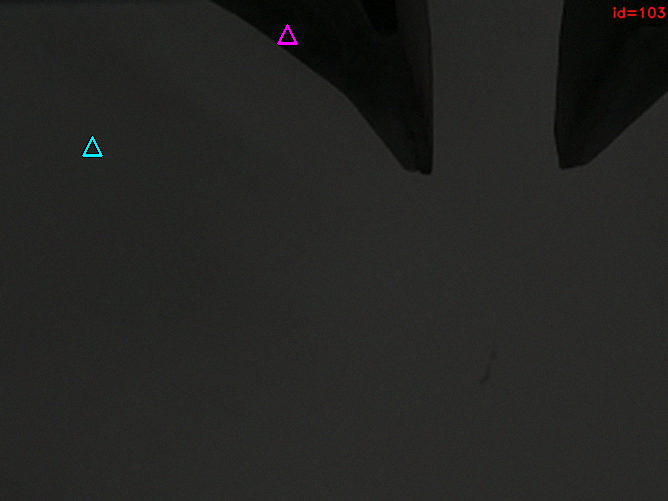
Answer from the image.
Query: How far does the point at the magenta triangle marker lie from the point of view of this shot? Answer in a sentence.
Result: It's about 9.1 cm away.
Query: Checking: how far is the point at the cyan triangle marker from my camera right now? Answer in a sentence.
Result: The depth is 21.2 cm.
